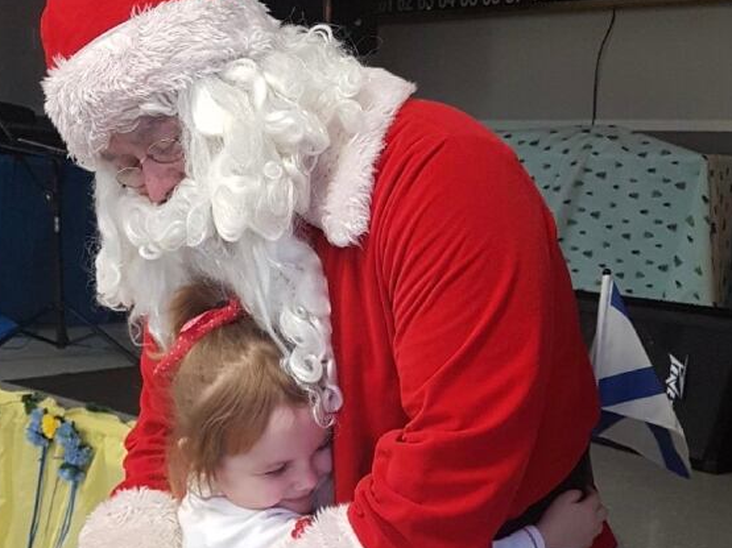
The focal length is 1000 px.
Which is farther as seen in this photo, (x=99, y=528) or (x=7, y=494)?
(x=7, y=494)

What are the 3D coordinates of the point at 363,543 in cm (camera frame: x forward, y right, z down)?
(87, 0, 24)

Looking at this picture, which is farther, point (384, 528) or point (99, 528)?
point (99, 528)

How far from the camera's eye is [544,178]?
10.5 ft

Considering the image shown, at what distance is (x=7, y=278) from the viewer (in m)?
3.42

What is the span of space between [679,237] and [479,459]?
7.33 feet

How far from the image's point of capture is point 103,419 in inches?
86.4

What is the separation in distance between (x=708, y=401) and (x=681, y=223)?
75cm

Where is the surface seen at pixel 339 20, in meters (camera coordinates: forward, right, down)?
(4.38, -0.12, -1.11)

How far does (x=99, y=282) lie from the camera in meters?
1.14

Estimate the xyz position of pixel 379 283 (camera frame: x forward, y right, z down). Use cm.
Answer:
(91, 1, 1)

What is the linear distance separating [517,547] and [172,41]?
57 cm

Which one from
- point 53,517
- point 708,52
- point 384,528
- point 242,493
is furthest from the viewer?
point 708,52

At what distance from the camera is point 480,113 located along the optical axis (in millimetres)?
4467

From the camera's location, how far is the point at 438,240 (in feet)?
2.68

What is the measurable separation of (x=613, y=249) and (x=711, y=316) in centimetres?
76

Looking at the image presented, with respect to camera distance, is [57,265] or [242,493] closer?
[242,493]

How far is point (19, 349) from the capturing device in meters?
3.17

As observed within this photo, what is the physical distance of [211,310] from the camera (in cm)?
107

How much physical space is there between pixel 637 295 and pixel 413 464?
89.1 inches

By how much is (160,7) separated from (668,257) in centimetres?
222

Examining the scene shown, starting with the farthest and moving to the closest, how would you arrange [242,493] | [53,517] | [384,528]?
[53,517] → [242,493] → [384,528]

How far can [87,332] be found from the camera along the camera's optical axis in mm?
3405
